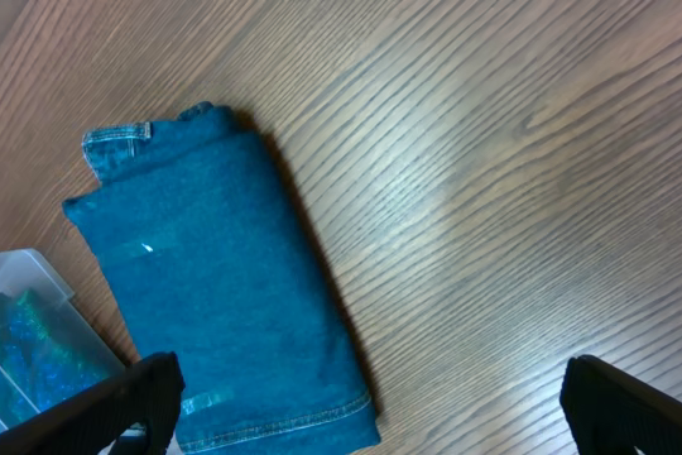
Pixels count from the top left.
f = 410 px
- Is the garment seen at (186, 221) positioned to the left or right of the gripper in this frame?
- Left.
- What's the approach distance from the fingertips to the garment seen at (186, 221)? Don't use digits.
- Twenty-one centimetres.
